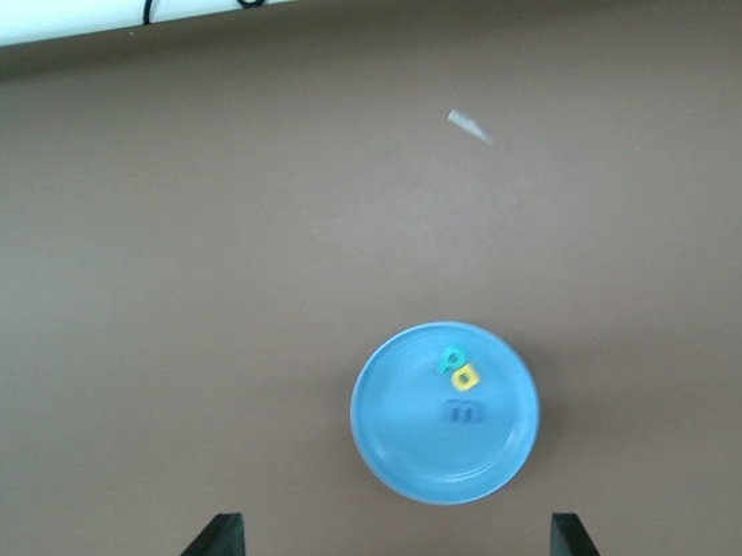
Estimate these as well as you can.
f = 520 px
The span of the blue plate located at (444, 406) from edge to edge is 0.197 m.
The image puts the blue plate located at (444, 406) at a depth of 0.566 m.
